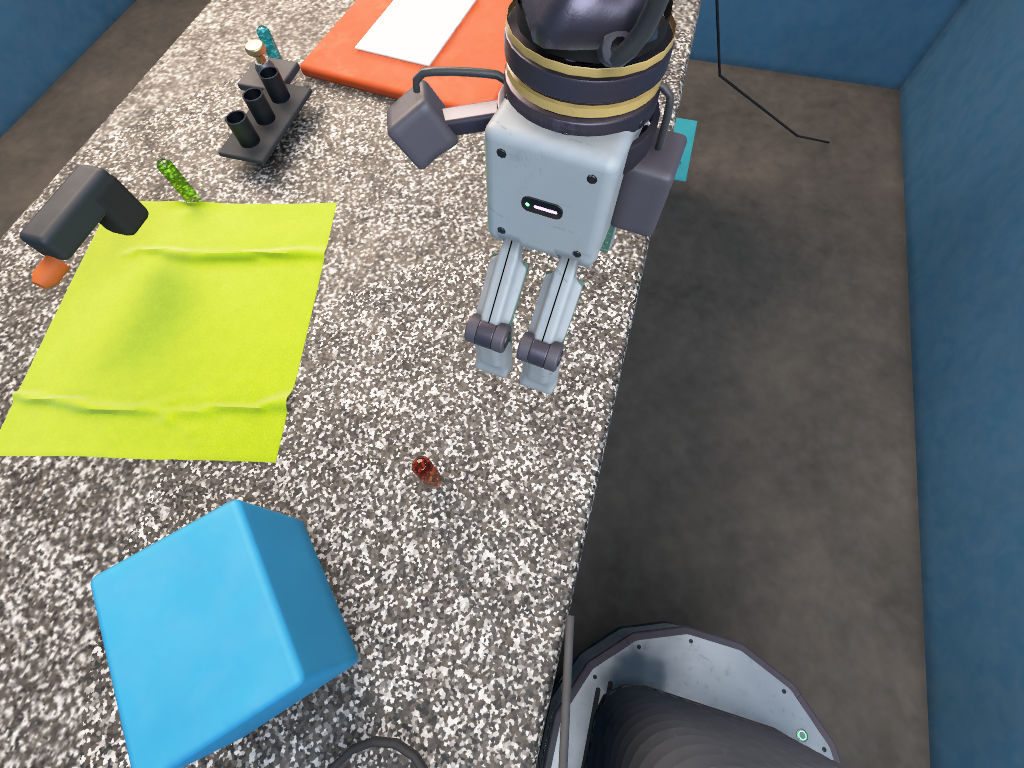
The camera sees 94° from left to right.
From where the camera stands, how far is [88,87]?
2217mm

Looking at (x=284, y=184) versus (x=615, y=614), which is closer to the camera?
(x=284, y=184)

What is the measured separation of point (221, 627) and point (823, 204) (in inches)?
85.95

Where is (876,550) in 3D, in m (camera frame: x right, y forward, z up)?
(1.001, 1.317, -0.457)

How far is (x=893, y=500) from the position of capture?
4.491 ft

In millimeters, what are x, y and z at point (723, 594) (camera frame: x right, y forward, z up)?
(567, 1285, -564)

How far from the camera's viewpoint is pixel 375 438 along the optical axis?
0.671 m

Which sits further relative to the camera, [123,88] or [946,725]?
[123,88]

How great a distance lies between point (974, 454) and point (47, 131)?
3.573m

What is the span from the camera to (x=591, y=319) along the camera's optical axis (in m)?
0.738

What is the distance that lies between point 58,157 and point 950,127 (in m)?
3.450

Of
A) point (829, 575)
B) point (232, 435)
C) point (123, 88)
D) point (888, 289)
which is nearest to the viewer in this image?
point (232, 435)

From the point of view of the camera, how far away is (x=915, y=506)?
1360mm

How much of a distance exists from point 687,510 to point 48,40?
3.336m

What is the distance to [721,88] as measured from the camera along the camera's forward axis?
208.5cm

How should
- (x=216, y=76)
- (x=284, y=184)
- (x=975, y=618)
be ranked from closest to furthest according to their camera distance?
(x=284, y=184), (x=216, y=76), (x=975, y=618)

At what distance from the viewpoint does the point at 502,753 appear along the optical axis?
1.713ft

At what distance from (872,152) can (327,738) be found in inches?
98.87

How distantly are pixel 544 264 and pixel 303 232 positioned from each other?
41.8 cm

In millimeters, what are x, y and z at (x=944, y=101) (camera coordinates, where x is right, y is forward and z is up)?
(1544, 1711, 1008)

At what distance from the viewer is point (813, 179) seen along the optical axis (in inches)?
73.25

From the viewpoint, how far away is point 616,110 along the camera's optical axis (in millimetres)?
177

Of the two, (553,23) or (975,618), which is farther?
(975,618)
